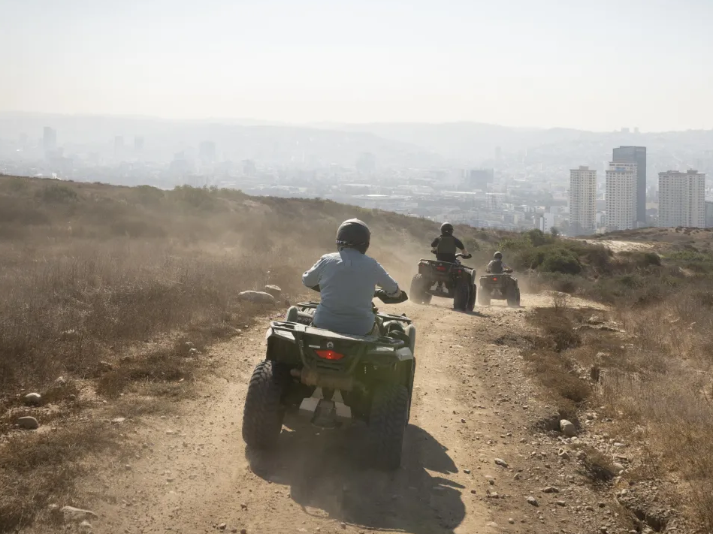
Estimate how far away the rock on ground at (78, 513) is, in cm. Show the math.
Edges: (63, 518), (97, 515)
Actual span ≈ 21.8 cm
Apparent span = √((97 - 63)² + (518 - 515)²) = 34 px
Focal length ≈ 710 px
Distance from the camera = focal length · actual span / apparent span = 710 · 21.8 / 34 = 455.2 cm
